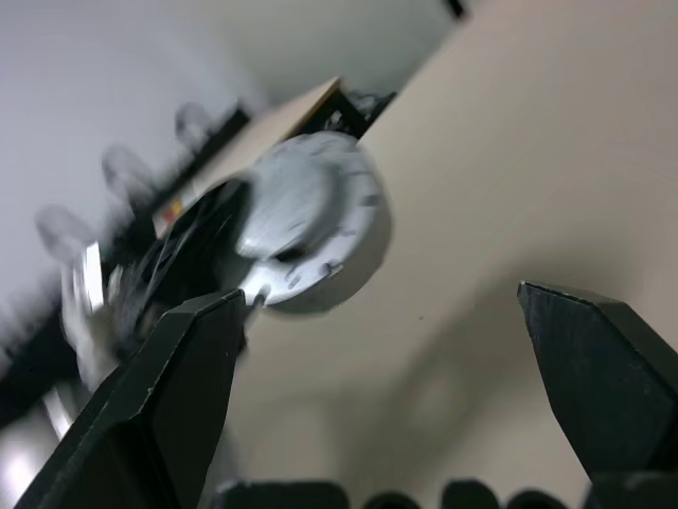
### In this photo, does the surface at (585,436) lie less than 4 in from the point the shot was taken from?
yes

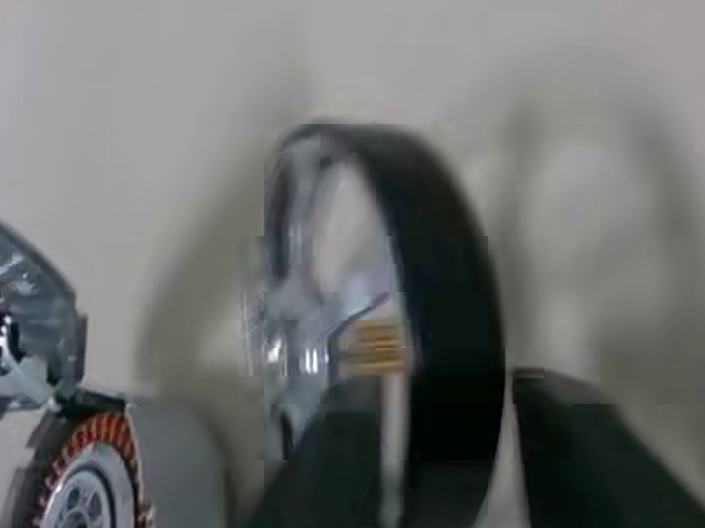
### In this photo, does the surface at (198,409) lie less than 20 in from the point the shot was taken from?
yes

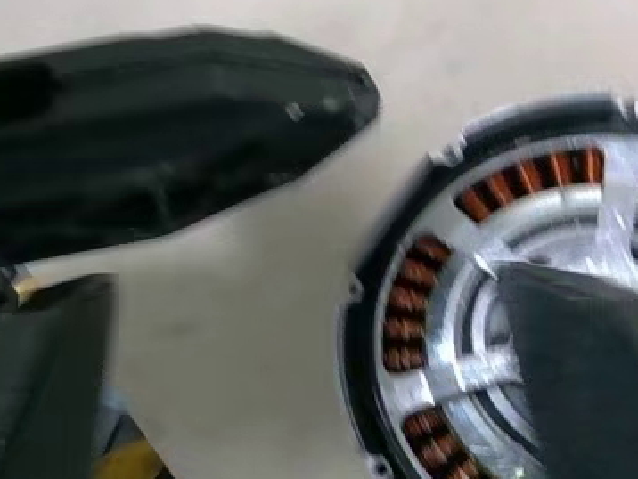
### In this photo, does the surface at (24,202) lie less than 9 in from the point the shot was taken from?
yes

